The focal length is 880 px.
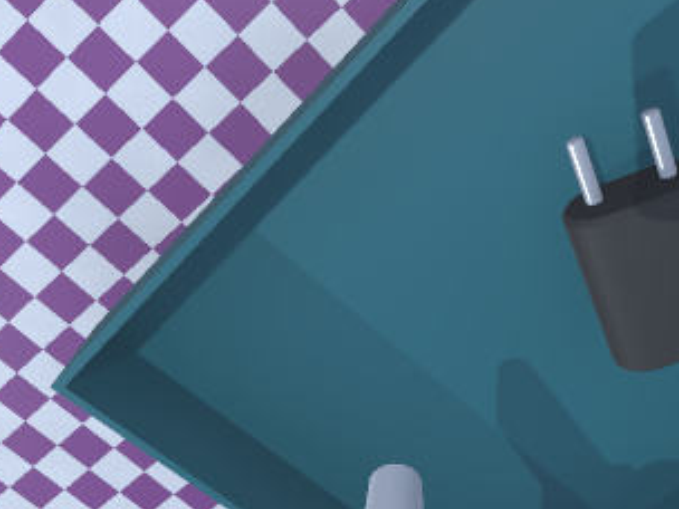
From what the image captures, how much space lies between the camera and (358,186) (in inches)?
8.99

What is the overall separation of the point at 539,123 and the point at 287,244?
0.241 ft

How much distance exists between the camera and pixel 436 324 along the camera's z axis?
0.794 feet

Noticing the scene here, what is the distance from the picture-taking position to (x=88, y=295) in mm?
253

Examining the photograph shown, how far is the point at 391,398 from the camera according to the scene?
253 mm

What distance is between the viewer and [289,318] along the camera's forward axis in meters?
0.246

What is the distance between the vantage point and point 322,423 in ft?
0.850

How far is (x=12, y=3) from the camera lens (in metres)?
0.223

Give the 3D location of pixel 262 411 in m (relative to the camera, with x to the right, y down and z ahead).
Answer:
(-0.022, 0.046, 0.260)

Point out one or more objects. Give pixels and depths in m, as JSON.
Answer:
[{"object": "tray", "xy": [479, 293], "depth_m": 0.237}, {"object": "plug", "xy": [655, 257], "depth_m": 0.203}]

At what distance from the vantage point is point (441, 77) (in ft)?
0.704

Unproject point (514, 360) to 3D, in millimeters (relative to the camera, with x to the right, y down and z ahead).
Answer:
(50, 30, 244)
